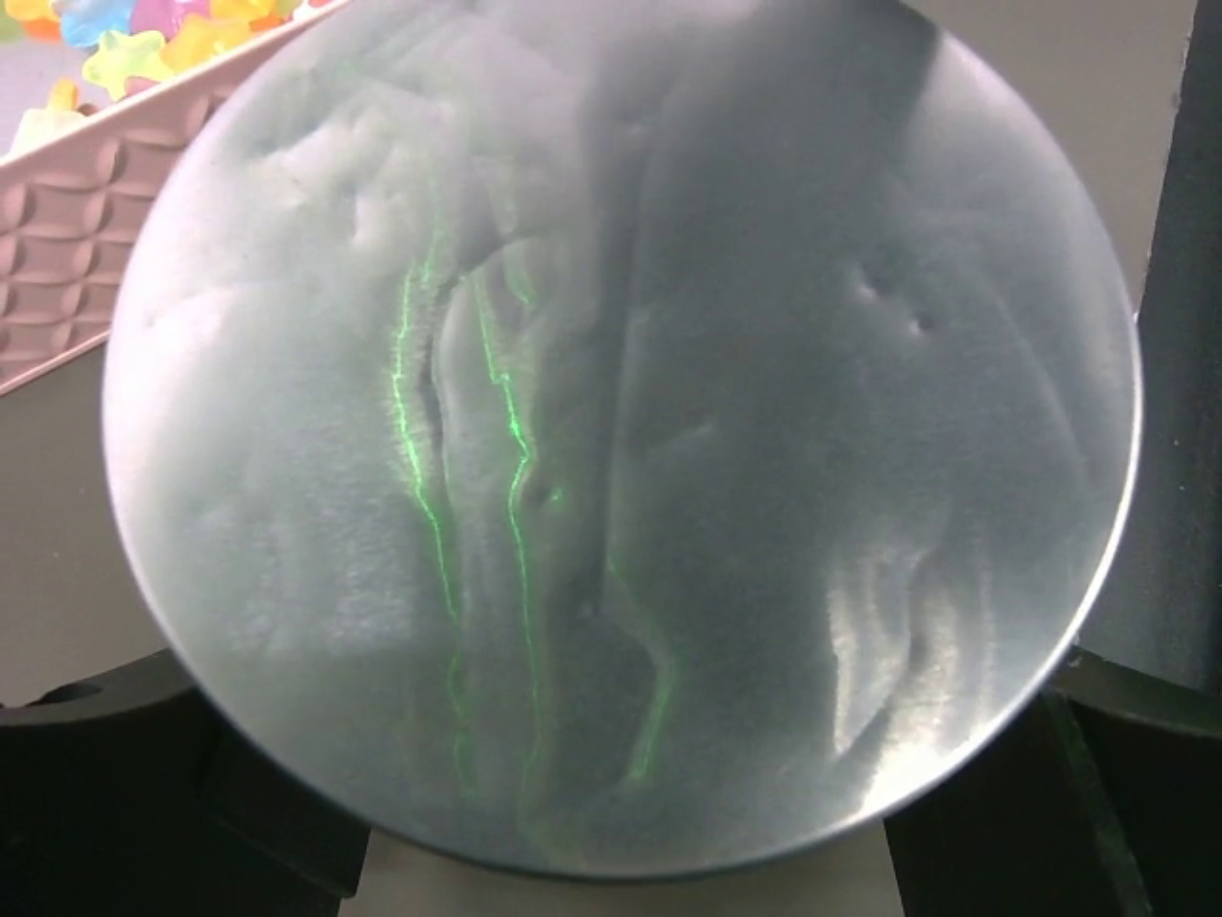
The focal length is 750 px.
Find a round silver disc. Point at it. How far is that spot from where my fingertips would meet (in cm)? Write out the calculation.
Where the fingertips would meet: at (625, 556), depth ≈ 14.9 cm
Round silver disc: at (631, 440), depth ≈ 5.8 cm
Ahead = object depth - fingertip depth = 5.8 - 14.9 = -9.1 cm
Right of the fingertips ≈ 0.0 cm
Down from the fingertips ≈ -2.1 cm
Distance = √(ahead² + right² + down²) = √((-9.1)² + 0.0² + (-2.1)²) = 9.3 cm
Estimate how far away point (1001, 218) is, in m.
0.061
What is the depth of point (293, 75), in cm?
6.6
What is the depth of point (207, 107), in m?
0.136
